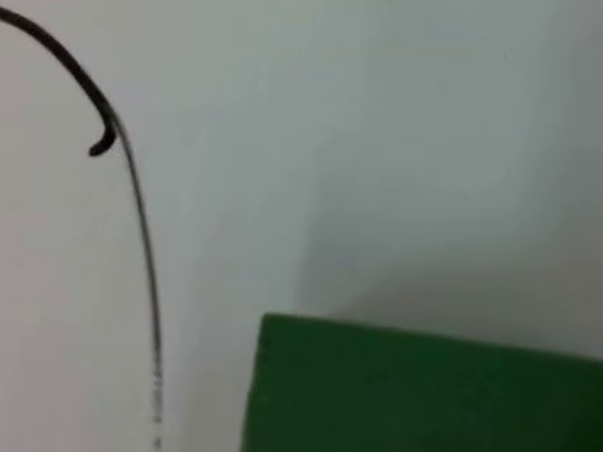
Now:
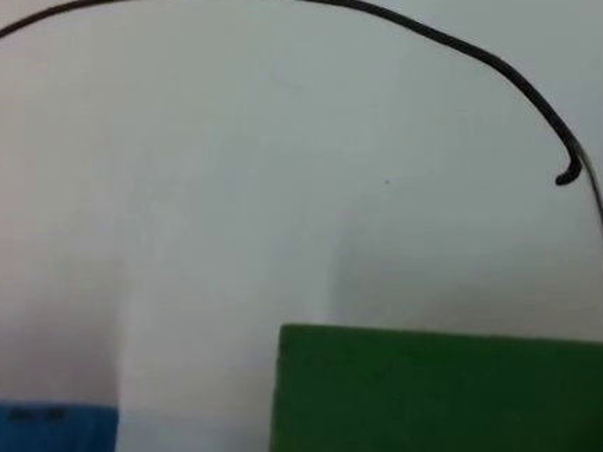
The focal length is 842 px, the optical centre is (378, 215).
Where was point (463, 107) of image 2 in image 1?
[1, 77]
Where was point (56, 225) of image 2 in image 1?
out of view
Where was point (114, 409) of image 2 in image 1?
out of view
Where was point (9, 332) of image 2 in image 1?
out of view
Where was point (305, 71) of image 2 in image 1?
out of view
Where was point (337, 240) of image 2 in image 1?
out of view
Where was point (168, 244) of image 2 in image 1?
out of view
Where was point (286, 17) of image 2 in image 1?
out of view
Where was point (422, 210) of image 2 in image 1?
out of view
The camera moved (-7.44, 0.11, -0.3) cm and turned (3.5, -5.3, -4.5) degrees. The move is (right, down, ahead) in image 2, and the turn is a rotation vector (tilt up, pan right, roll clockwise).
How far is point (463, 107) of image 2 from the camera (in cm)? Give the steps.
In image 1: (1, 77)
Lens distortion: small
Corrected for the turn = (1, 77) rotated by (-3.5, 5.3, 4.5) degrees = (103, 108)
Disparity in x = 103 − 463 = -360 px
Pixels from centre = 103 − 378 = -275 px
Depth = (focal length × move right − pixels from centre × move ahead) ÷ disparity = (842 × (-7.44) − (-275) × (-0.3)) ÷ (-360) = (-6264.48 − 82.5) ÷ (-360) = -6346.98 ÷ (-360) = 17.6 cm
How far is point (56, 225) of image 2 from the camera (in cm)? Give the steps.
In image 1: out of view, so can't triangulate
Estimated depth ≈ 18.5 cm
